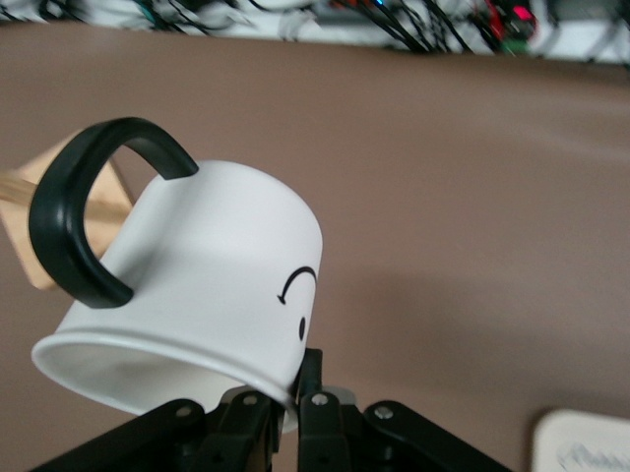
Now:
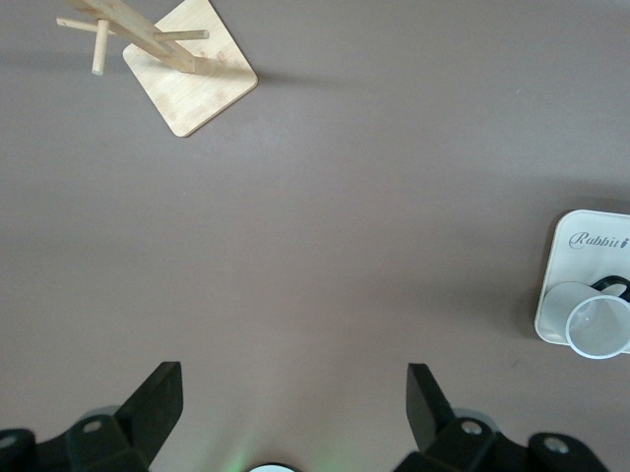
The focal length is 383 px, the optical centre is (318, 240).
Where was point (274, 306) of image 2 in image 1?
out of view
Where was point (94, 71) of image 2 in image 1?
out of view
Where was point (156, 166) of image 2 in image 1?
[6, 324]
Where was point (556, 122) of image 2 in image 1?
[515, 286]
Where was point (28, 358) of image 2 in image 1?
out of view
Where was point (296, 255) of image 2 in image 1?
hidden
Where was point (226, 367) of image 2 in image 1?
out of view
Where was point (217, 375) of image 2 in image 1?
out of view
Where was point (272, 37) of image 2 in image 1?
hidden
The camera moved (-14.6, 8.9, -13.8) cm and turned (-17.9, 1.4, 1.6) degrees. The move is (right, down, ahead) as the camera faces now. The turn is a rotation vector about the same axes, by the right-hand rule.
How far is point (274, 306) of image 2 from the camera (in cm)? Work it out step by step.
Match in image 1: out of view, so can't triangulate
Depth by eye ≈ 65.4 cm
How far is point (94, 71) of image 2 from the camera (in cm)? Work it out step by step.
Match in image 1: out of view, so can't triangulate
Depth by eye ≈ 37.4 cm
